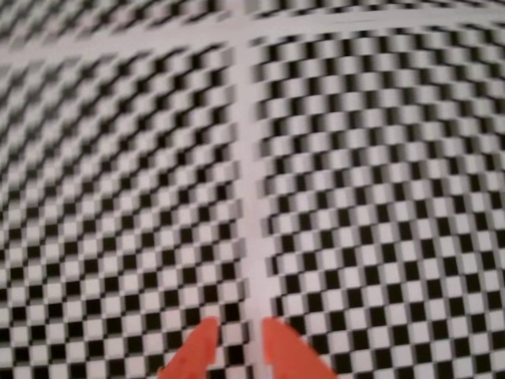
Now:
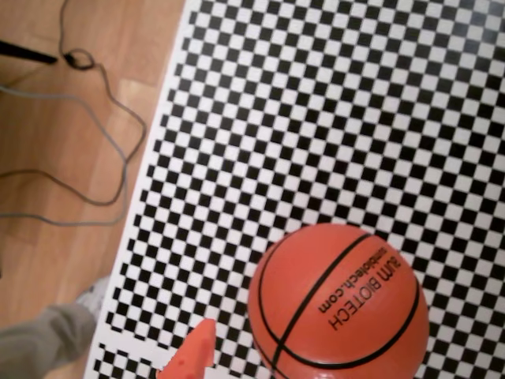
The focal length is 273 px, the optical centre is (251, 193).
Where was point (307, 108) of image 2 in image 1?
out of view
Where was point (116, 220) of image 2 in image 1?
out of view
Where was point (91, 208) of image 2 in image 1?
out of view
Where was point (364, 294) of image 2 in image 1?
out of view
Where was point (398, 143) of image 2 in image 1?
out of view
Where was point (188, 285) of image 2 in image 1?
out of view
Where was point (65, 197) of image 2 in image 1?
out of view
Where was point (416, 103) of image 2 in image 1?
out of view
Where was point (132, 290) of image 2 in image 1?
out of view
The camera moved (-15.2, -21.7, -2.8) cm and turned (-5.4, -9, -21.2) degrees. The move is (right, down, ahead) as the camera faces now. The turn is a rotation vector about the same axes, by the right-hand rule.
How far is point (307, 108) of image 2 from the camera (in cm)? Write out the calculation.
Same point in image 1: out of view, so can't triangulate
Depth by eye ≈ 13.3 cm
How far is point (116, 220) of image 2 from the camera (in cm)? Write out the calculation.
Same point in image 1: out of view, so can't triangulate
Depth by eye ≈ 67.9 cm
